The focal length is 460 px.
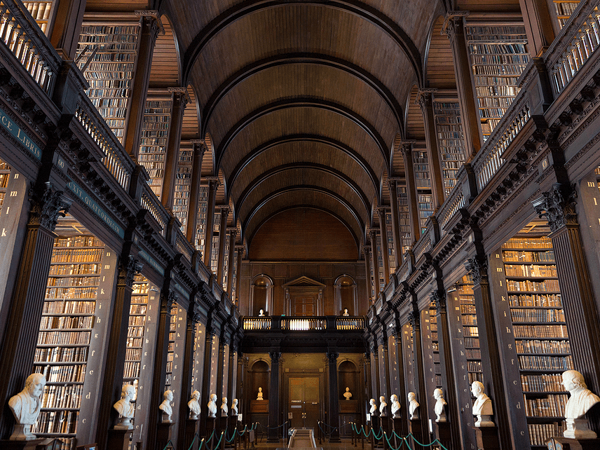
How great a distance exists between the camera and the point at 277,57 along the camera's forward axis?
46.1ft

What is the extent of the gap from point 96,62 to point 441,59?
722cm

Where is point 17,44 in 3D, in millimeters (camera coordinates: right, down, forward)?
(-2738, -1752, 4503)

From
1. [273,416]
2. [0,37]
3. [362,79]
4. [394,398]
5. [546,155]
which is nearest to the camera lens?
[0,37]

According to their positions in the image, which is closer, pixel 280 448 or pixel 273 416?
pixel 280 448

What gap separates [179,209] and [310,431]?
1184 centimetres

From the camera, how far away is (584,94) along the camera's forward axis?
4407 millimetres

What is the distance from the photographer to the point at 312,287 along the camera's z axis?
75.8 feet

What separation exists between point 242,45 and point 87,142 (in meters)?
8.40

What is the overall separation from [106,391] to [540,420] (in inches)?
238

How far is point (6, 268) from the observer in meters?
4.56

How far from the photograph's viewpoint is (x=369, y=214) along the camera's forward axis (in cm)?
1969

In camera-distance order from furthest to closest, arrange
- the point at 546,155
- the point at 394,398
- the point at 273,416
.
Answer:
the point at 273,416 > the point at 394,398 > the point at 546,155

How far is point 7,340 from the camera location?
4.48 meters

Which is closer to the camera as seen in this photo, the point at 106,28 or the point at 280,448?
the point at 106,28

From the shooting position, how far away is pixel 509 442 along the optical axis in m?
6.21

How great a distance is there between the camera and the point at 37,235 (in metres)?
4.87

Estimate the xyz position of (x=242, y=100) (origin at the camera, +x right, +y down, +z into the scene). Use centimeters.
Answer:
(-189, -407, 1516)

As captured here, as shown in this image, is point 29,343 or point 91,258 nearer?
point 29,343

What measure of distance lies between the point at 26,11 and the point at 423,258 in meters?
8.19

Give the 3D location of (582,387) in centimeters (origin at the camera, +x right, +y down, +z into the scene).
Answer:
(257, 148, 422)

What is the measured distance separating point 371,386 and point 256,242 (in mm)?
9436

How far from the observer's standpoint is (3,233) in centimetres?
471
